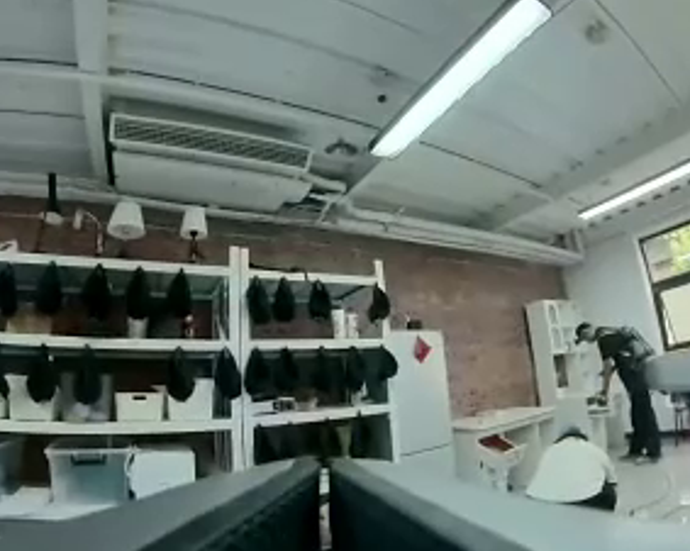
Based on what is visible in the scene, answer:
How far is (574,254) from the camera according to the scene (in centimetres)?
481.1

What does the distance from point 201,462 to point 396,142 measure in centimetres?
252.0

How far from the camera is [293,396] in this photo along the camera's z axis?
7.745ft

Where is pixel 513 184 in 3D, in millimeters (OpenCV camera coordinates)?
(1780, -960, 3671)

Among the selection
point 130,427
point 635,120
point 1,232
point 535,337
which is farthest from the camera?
point 535,337

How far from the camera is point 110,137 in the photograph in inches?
78.52

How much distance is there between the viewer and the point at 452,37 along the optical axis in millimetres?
1921

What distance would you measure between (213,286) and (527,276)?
168.40 inches

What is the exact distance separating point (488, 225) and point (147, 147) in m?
3.75

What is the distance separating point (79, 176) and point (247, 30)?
209.5 centimetres

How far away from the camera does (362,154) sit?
9.938 feet

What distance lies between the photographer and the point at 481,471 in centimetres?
287.5

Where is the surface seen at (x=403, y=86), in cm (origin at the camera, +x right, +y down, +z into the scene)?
(40.3, -126.8, 230.4)

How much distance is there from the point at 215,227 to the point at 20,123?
175.6 cm

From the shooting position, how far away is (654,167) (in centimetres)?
324.8

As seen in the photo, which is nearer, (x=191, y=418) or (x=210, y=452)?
(x=191, y=418)

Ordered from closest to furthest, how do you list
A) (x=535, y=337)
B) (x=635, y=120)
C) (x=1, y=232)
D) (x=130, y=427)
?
(x=130, y=427), (x=1, y=232), (x=635, y=120), (x=535, y=337)

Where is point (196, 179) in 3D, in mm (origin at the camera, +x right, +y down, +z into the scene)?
(-1089, -714, 2528)

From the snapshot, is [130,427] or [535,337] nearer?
[130,427]

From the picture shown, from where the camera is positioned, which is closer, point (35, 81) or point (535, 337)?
point (35, 81)

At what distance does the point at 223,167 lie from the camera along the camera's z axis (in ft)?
8.05

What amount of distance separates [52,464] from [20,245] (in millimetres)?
1726

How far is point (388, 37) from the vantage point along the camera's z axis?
75.15 inches
